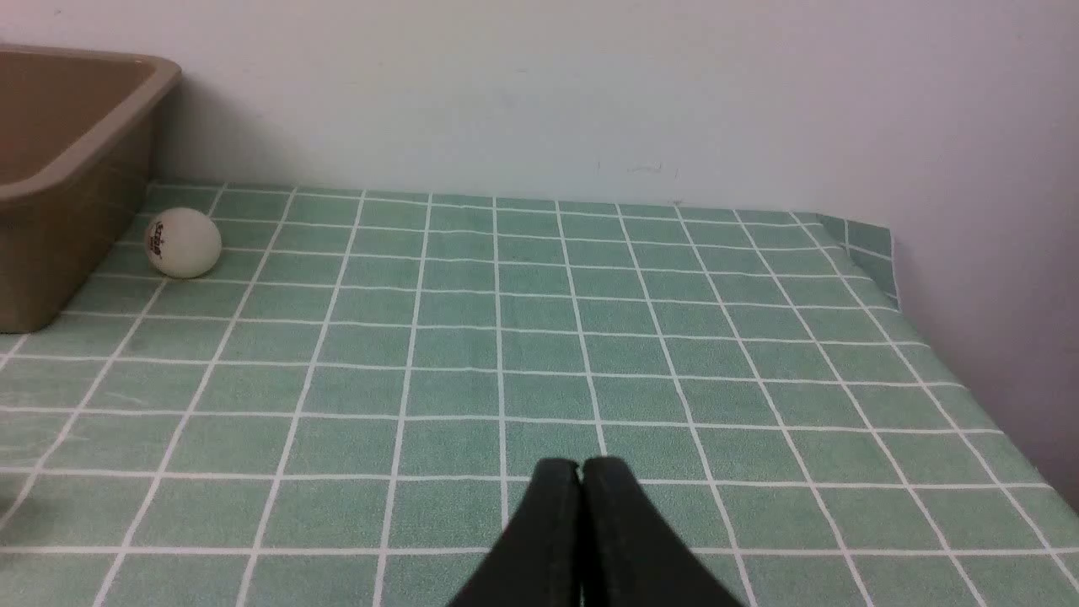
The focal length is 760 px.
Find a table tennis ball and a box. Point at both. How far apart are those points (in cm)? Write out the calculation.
Table tennis ball: at (183, 244), depth ≈ 43.4 cm
Box: at (76, 176), depth ≈ 35.9 cm
Offset across the image ≈ 2.8 cm
Depth offset = 43.4 - 35.9 = 7.5 cm
Straight-line distance = √(offset across the image² + depth offset²) = √(2.8² + 7.5²) = 8.0 cm
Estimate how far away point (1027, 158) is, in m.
0.620
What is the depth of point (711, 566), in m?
0.316
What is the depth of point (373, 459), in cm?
34.5
